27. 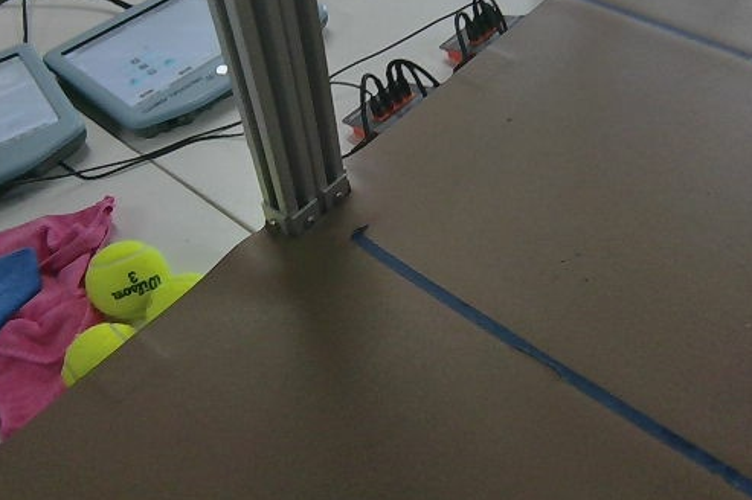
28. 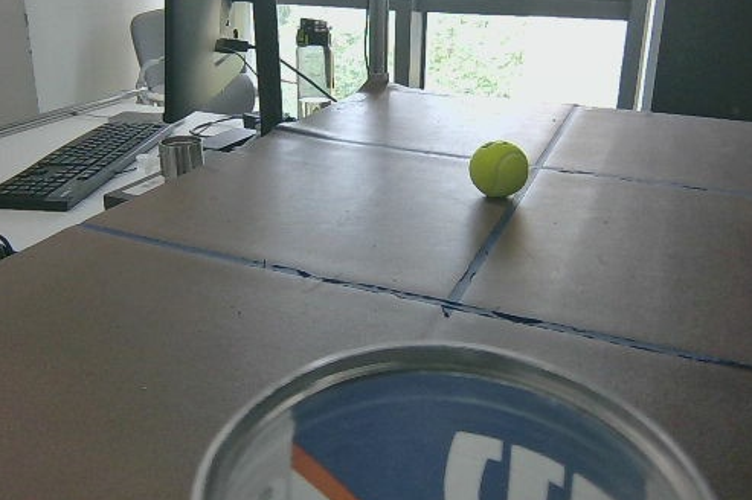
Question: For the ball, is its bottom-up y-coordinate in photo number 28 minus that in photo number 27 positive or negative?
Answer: positive

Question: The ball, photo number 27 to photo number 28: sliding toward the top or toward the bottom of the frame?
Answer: toward the top

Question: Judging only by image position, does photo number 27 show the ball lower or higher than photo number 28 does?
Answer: lower

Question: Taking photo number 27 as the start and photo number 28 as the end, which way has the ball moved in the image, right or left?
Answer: right

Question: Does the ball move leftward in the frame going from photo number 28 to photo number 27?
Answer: yes

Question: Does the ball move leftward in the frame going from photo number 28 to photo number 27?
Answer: yes

